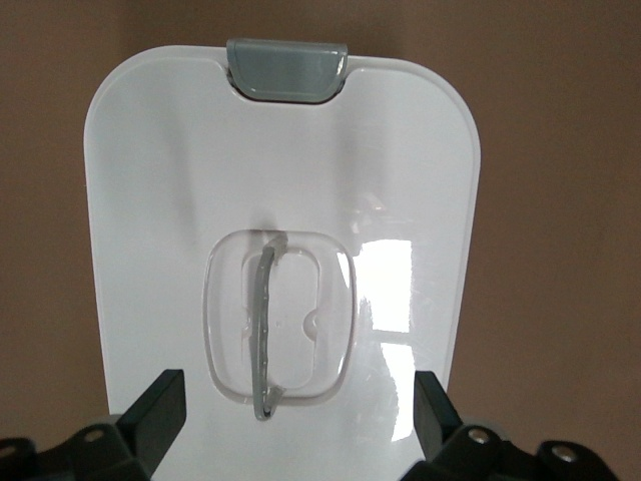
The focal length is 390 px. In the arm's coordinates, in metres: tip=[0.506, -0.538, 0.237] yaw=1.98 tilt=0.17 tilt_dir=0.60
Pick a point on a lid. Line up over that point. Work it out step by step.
Lid: pixel (310, 224)
Where the gripper would land: (303, 306)
Error right in the image ≈ 0.007 m
Error up in the image ≈ 0.054 m
Image right, in the arm's axes = (cos(yaw), sin(yaw)) = (cos(1.98), sin(1.98)) = (-0.398, 0.917)
Image up, in the arm's axes = (-sin(yaw), cos(yaw)) = (-0.917, -0.398)
Move = error right · image right + error up · image up = 0.007 · (-0.398, 0.917) + 0.054 · (-0.917, -0.398) = (-0.052, -0.015) m
Goal = tip + move = (0.506, -0.538) + (-0.052, -0.015) = (0.454, -0.553) m
Length of the move = √((-0.052)² + (-0.015)²) = 0.054 m
Lined up before moving (within 0.02 m)? 0.054 ≥ 0.02, so no
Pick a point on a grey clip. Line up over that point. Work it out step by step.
Grey clip: pixel (301, 72)
Where the gripper would land: (303, 306)
Error right in the image ≈ 0.005 m
Error up in the image ≈ 0.139 m
Image right, in the arm's axes = (cos(yaw), sin(yaw)) = (cos(1.98), sin(1.98)) = (-0.398, 0.917)
Image up, in the arm's axes = (-sin(yaw), cos(yaw)) = (-0.917, -0.398)
Move = error right · image right + error up · image up = 0.005 · (-0.398, 0.917) + 0.139 · (-0.917, -0.398) = (-0.129, -0.051) m
Goal = tip + move = (0.506, -0.538) + (-0.129, -0.051) = (0.377, -0.589) m
Length of the move = √((-0.129)² + (-0.051)²) = 0.139 m
Lined up before moving (within 0.02 m)? 0.139 ≥ 0.02, so no
